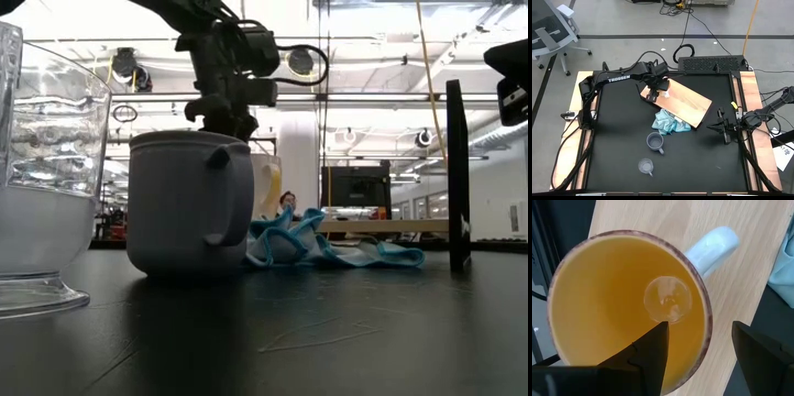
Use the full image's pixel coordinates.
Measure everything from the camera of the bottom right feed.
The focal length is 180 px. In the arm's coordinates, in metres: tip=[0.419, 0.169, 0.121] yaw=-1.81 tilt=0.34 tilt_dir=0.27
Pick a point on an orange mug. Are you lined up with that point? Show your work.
Orange mug: pixel (626, 303)
Going straight down, the gripper lands at: (701, 330)
Offset right in the picture ≈ -0.065 m
Offset up in the picture ≈ 0.014 m
Picture right, in the arm's axes = (cos(yaw), sin(yaw)) = (cos(-1.81), sin(-1.81)) = (-0.237, -0.972)
Picture up, in the arm's axes = (-sin(yaw), cos(yaw)) = (0.972, -0.237)
Move = offset right × picture right + offset up × picture up = -0.065 × (-0.237, -0.972) + 0.014 × (0.972, -0.237) = (0.029, 0.060) m
New position = tip + move = (0.419, 0.169) + (0.029, 0.060) = (0.448, 0.229) m
Length of the move = √(0.029² + 0.060²) = 0.067 m
Lined up (within 0.02 m)? 0.067 ≥ 0.02, so no
